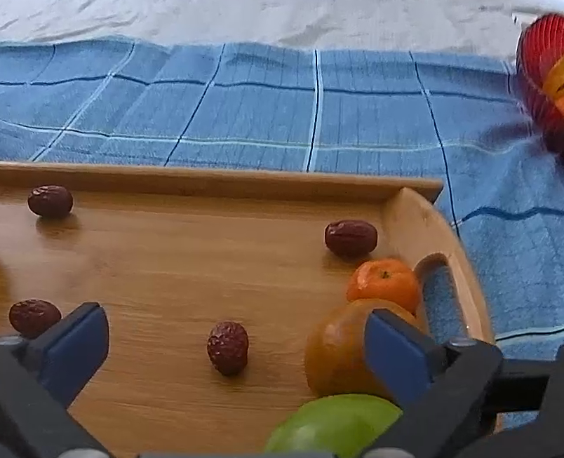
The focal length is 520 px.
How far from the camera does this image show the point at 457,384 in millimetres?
80

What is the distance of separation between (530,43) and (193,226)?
1.279 ft

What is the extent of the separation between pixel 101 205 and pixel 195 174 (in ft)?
0.226

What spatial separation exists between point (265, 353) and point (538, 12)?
905mm

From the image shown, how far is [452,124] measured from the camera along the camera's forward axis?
46.4 centimetres

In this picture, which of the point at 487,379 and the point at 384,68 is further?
the point at 384,68

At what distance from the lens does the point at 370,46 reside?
0.664m

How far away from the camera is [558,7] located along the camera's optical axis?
36.21 inches

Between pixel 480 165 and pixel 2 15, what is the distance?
2.975 feet

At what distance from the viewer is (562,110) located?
40.8 cm

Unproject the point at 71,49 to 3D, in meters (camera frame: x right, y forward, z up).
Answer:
(-0.256, 0.575, 0.217)

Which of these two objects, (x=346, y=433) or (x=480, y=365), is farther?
(x=346, y=433)

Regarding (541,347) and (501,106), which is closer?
(541,347)

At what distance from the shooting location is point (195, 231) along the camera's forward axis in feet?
1.080

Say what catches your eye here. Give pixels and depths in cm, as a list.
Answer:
- date (229, 346): 24.0 cm
- wooden tray (175, 259): 30.8 cm

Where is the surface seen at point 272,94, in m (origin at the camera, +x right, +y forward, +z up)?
(-0.008, 0.502, 0.131)

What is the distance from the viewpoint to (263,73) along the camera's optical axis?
1.771 ft

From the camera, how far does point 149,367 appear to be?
0.806 ft
